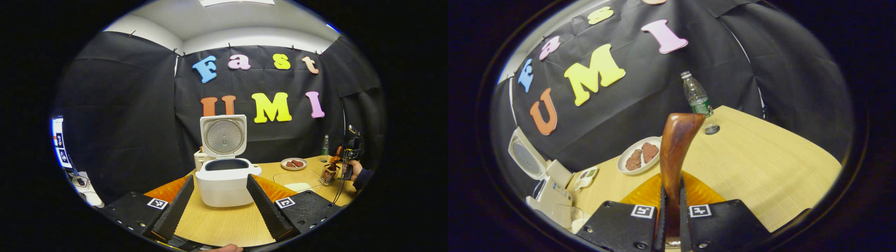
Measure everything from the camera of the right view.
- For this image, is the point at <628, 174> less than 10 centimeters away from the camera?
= no
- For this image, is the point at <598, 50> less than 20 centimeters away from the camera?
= no
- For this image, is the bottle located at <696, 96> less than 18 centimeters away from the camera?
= no
